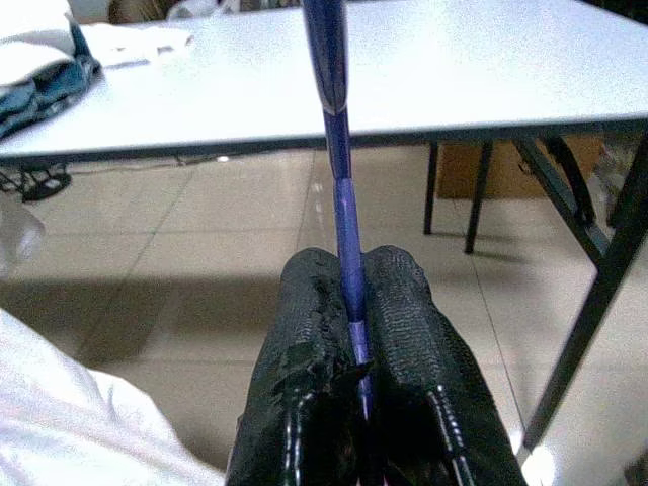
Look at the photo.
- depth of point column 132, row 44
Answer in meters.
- Roughly 0.755 meters
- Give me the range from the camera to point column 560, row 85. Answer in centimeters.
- Roughly 45.1 centimeters
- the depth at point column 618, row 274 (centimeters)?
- Roughly 53.7 centimeters
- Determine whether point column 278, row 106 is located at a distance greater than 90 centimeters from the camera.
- No
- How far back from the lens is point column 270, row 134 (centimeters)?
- Roughly 40.3 centimeters
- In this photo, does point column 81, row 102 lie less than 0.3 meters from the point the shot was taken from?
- No
